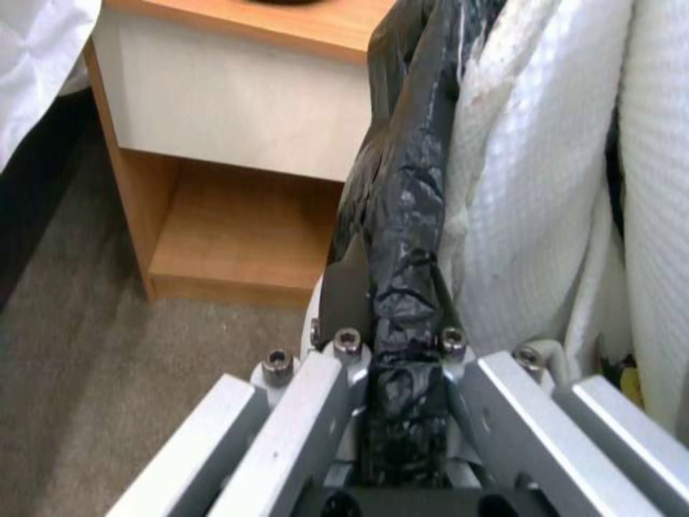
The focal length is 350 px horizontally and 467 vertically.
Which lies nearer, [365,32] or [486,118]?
[486,118]

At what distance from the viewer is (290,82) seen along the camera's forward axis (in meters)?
0.41

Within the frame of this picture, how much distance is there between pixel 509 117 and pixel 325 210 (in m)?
0.68

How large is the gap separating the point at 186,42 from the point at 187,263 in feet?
1.14

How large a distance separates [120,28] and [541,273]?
42.1cm

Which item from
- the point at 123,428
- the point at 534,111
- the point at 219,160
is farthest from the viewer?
the point at 123,428

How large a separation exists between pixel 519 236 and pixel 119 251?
768 millimetres

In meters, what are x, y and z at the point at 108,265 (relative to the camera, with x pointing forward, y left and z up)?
(0.684, 0.457, -0.009)

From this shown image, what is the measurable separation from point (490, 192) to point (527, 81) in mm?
29

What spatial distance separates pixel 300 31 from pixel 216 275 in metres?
0.39

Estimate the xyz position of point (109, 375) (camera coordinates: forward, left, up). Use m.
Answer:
(0.588, 0.391, -0.147)

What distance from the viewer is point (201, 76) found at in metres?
0.40

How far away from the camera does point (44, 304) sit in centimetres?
62.1

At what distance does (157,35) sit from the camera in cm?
36.6

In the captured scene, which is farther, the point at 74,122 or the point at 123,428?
the point at 74,122

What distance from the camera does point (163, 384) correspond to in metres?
0.60

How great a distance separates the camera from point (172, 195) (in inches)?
27.80

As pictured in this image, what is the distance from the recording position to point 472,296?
5.22 inches

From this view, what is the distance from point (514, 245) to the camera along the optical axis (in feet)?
0.43

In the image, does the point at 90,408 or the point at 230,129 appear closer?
the point at 230,129

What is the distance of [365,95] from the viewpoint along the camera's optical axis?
429 millimetres

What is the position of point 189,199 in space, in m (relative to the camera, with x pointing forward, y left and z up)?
(0.719, 0.310, 0.092)

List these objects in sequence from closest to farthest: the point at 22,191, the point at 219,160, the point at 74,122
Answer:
the point at 219,160, the point at 22,191, the point at 74,122
